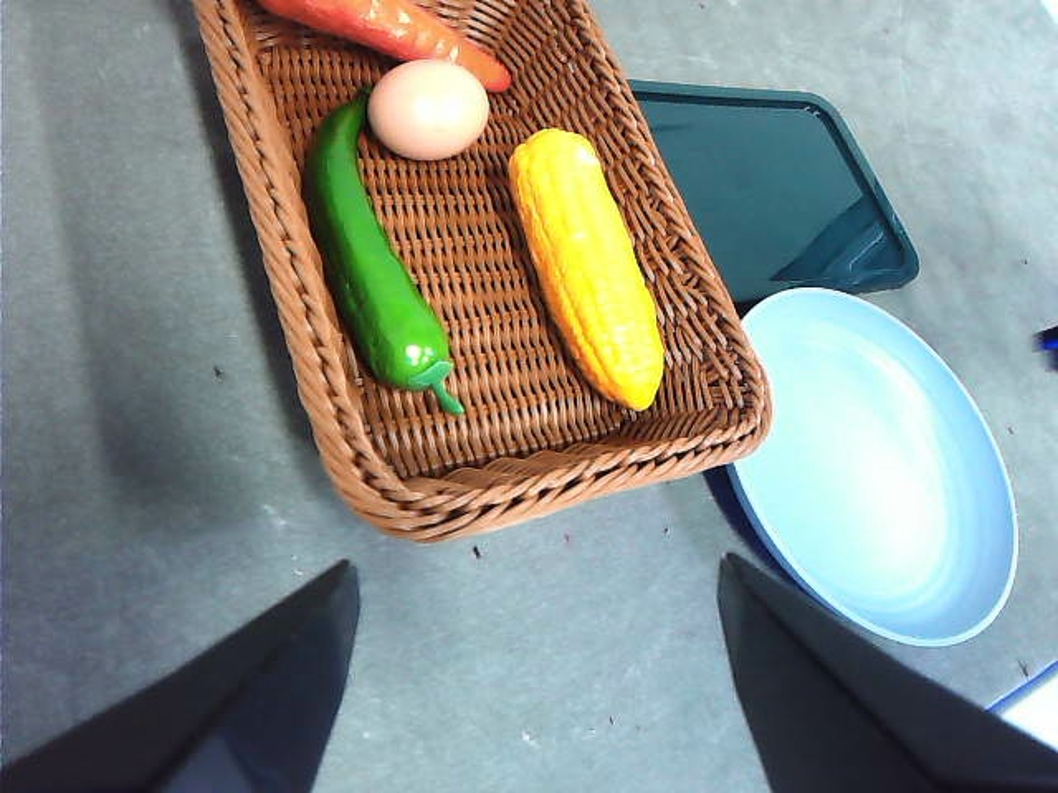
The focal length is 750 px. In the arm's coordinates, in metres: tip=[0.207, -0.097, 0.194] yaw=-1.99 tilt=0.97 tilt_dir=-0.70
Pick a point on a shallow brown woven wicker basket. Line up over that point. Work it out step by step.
Shallow brown woven wicker basket: at (548, 479)
Spot straight below the gripper: (352, 735)
Gap right in the picture: about 0.043 m
Gap up in the picture: about 0.073 m
Picture right, in the arm's axes = (cos(yaw), sin(yaw)) = (cos(-1.99), sin(-1.99)) = (-0.407, -0.913)
Picture up, in the arm's axes = (-sin(yaw), cos(yaw)) = (0.913, -0.407)
Move = gap right * picture right + gap up * picture up = 0.043 * (-0.407, -0.913) + 0.073 * (0.913, -0.407) = (0.049, -0.069) m
Goal = tip + move = (0.207, -0.097) + (0.049, -0.069) = (0.256, -0.166) m
Distance to move = sqrt(0.049^2 + (-0.069)^2) = 0.085 m
Lined up already (within 0.02 m)? 0.085 >= 0.02, so no
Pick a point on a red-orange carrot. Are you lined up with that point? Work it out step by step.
Red-orange carrot: at (390, 25)
Spot straight below the gripper: (352, 735)
Gap right in the picture: about -0.033 m (as if seen from straight overhead; perspective puts the point's pixel right of the landing spot)
Gap up in the picture: about 0.294 m
Picture right, in the arm's axes = (cos(yaw), sin(yaw)) = (cos(-1.99), sin(-1.99)) = (-0.407, -0.913)
Picture up, in the arm's axes = (-sin(yaw), cos(yaw)) = (0.913, -0.407)
Move = gap right * picture right + gap up * picture up = -0.033 * (-0.407, -0.913) + 0.294 * (0.913, -0.407) = (0.282, -0.090) m
Goal = tip + move = (0.207, -0.097) + (0.282, -0.090) = (0.489, -0.187) m
Distance to move = sqrt(0.282^2 + (-0.090)^2) = 0.296 m
Lined up (within 0.02 m)? 0.296 >= 0.02, so no
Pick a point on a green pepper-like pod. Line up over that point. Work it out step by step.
Green pepper-like pod: at (372, 265)
Spot straight below the gripper: (352, 735)
Gap right in the picture: about -0.023 m (as if seen from straight overhead; perspective puts the point's pixel right of the landing spot)
Gap up in the picture: about 0.165 m
Picture right, in the arm's axes = (cos(yaw), sin(yaw)) = (cos(-1.99), sin(-1.99)) = (-0.407, -0.913)
Picture up, in the arm's axes = (-sin(yaw), cos(yaw)) = (0.913, -0.407)
Move = gap right * picture right + gap up * picture up = -0.023 * (-0.407, -0.913) + 0.165 * (0.913, -0.407) = (0.160, -0.046) m
Goal = tip + move = (0.207, -0.097) + (0.160, -0.046) = (0.367, -0.143) m
Distance to move = sqrt(0.160^2 + (-0.046)^2) = 0.166 m
Lined up already (within 0.02 m)? 0.166 >= 0.02, so no
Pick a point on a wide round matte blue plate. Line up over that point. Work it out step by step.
Wide round matte blue plate: at (876, 463)
Spot straight below the gripper: (352, 735)
Gap right in the picture: about 0.280 m
Gap up in the picture: about 0.158 m
Picture right, in the arm's axes = (cos(yaw), sin(yaw)) = (cos(-1.99), sin(-1.99)) = (-0.407, -0.913)
Picture up, in the arm's axes = (-sin(yaw), cos(yaw)) = (0.913, -0.407)
Move = gap right * picture right + gap up * picture up = 0.280 * (-0.407, -0.913) + 0.158 * (0.913, -0.407) = (0.030, -0.320) m
Goal = tip + move = (0.207, -0.097) + (0.030, -0.320) = (0.237, -0.417) m
Distance to move = sqrt(0.030^2 + (-0.320)^2) = 0.321 m
Lined up already (within 0.02 m)? 0.321 >= 0.02, so no
